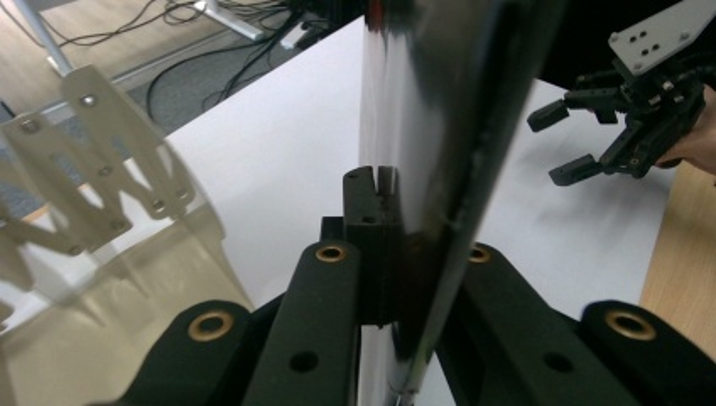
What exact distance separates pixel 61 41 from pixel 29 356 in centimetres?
202.4

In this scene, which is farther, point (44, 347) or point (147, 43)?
point (147, 43)

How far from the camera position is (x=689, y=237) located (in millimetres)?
379

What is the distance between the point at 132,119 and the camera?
0.248 m

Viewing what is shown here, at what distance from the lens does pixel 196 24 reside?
1835 mm

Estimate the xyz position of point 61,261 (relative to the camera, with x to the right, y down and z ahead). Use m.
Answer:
(-0.253, 0.051, 0.311)

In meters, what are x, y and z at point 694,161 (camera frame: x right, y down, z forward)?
(0.317, -0.038, 0.339)

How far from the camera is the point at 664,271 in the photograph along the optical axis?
13.95 inches

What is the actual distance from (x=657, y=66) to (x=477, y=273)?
1.106 ft

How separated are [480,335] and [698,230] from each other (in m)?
0.470

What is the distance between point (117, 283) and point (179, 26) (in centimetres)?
191.0

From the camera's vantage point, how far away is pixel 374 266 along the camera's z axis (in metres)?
0.086

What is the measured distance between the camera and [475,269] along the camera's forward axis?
2.90 inches

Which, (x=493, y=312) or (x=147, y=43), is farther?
(x=147, y=43)

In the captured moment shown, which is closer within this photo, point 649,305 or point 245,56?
point 649,305

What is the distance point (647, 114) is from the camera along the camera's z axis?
0.315m

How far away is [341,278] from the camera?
70mm
